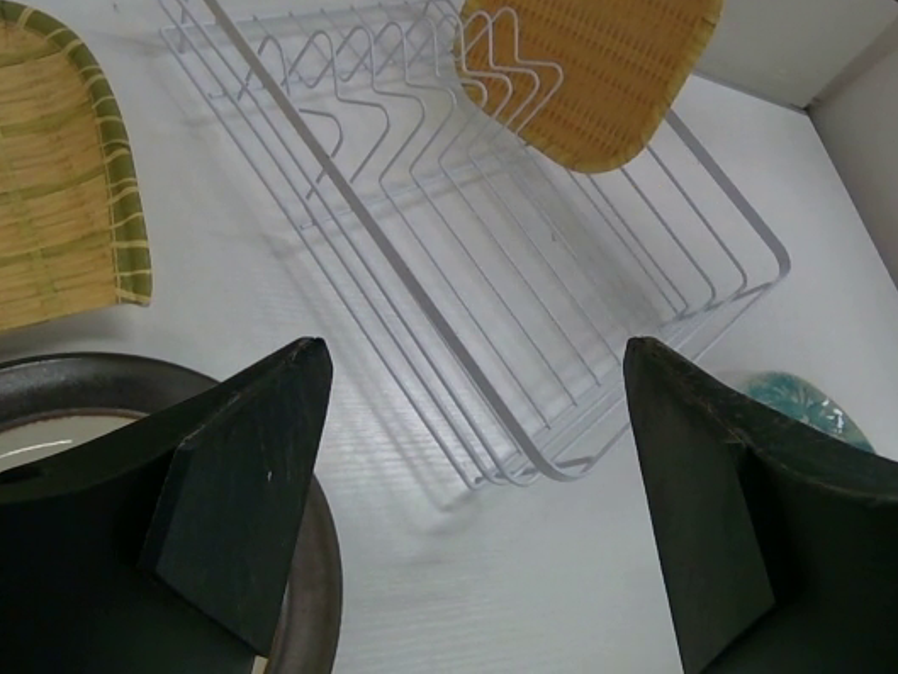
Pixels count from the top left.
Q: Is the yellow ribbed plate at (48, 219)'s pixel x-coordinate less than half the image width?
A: yes
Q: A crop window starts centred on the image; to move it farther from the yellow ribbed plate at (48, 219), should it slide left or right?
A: right
